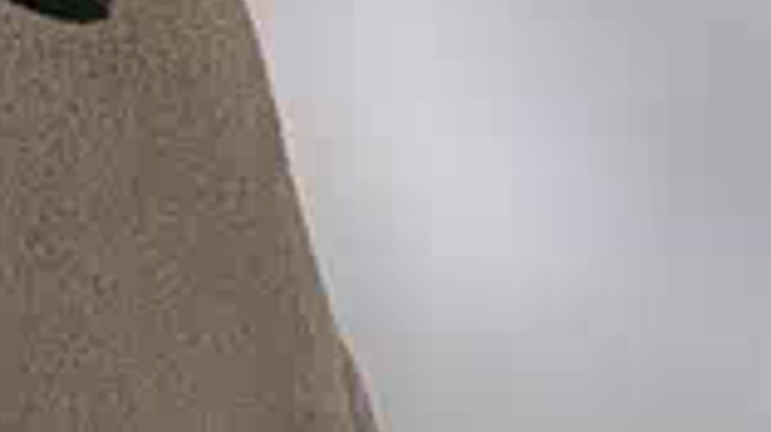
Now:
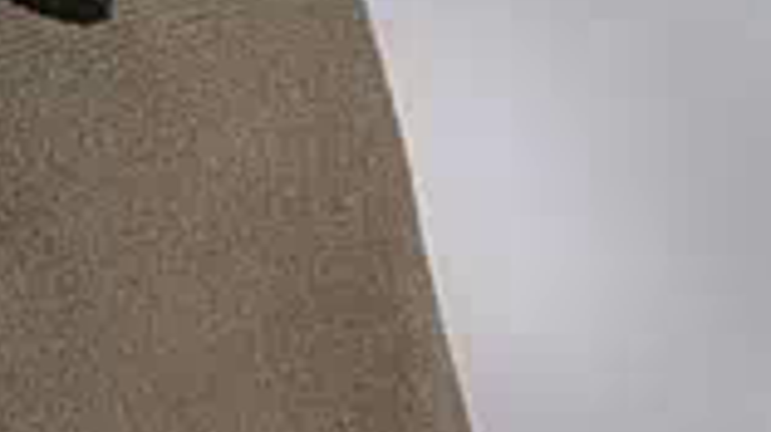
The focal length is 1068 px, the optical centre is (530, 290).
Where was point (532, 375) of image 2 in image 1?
[470, 237]
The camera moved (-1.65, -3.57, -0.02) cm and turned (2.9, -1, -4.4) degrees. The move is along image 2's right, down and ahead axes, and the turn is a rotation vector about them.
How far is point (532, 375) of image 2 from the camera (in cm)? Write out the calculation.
Same point in image 1: (470, 237)
Lens distortion: small
Without the rotation = (470, 237) rotated by (-2.9, 1, 4.4) degrees = (491, 287)
Disparity in y = 287 − 375 = -88 px
Pixels from centre = 287 − 290 = -3 px
Depth = (focal length × move down − pixels from centre × move ahead) / disparity = (1068 × (-3.57) − (-3) × (-0.02)) / (-88) = (-3812.76 − 0.06) / (-88) = -3812.82 / (-88) = 43.3 cm
